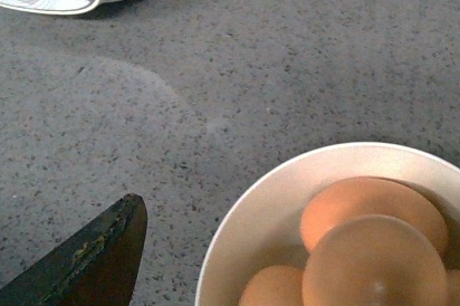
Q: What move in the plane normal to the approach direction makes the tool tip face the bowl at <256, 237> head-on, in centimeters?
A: 1.8 centimetres left and 6.6 centimetres down, then it's aligned.
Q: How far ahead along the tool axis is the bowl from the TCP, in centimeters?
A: The bowl is 5.5 centimetres ahead.
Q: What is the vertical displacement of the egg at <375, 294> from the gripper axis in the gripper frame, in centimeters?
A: Just 3.4 centimetres down.
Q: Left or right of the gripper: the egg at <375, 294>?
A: Right, as far as I can tell.
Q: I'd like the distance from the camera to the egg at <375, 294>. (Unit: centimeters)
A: 12.0 centimetres, roughly.
